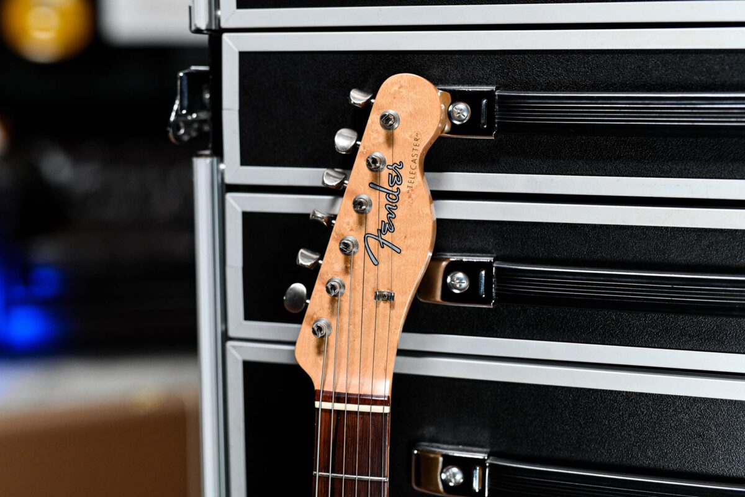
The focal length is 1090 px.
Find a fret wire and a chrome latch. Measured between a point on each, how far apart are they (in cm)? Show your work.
Fret wire: pixel (352, 477), depth: about 63.5 cm
Chrome latch: pixel (190, 105), depth: about 67.8 cm
Difference across the image: about 24.3 cm
Depth difference = 67.8 - 63.5 = 4.3 cm
Straight-line distance = sqrt(difference across the image^2 + depth difference^2) = sqrt(24.3^2 + 4.3^2) = 24.7 cm
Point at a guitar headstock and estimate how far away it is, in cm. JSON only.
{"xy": [375, 241], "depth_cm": 61.6}
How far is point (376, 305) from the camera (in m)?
0.621
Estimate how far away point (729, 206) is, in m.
0.607
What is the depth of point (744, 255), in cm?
60.4
